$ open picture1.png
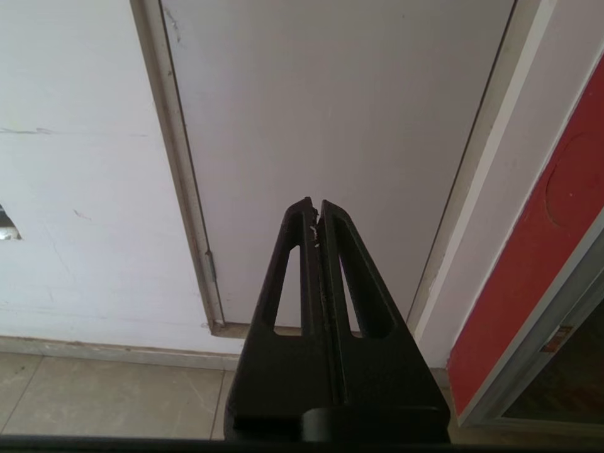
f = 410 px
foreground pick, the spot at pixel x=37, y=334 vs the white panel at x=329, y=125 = The white panel at x=329, y=125.
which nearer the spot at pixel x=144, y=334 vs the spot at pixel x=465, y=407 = The spot at pixel x=465, y=407.
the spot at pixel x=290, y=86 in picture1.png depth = 68.1 centimetres.
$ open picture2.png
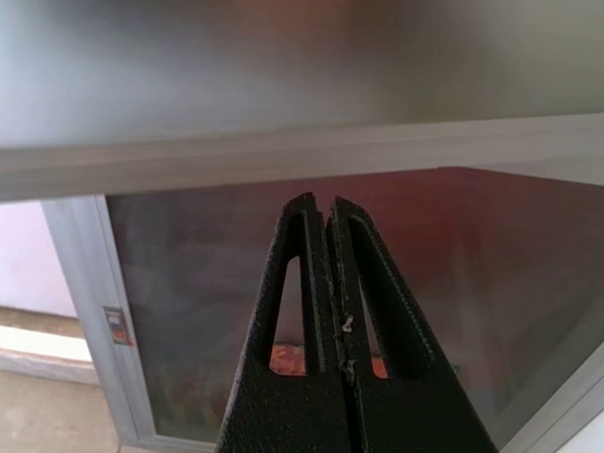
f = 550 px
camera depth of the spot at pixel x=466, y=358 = 66.0 centimetres.
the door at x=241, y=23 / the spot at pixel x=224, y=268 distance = 28.9 centimetres.
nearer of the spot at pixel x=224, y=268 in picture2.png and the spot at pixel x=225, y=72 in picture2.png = The spot at pixel x=225, y=72 in picture2.png.
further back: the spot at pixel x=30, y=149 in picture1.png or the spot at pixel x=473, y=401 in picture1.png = The spot at pixel x=473, y=401 in picture1.png.
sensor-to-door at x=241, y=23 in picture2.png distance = 36.9 centimetres.
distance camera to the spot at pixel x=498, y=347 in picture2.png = 63.2 centimetres.
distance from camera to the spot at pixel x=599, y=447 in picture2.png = 69.9 centimetres.
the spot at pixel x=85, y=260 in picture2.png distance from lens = 60.6 centimetres.
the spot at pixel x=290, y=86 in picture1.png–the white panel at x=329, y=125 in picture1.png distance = 9.6 centimetres.
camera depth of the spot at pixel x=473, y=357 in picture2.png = 65.5 centimetres.
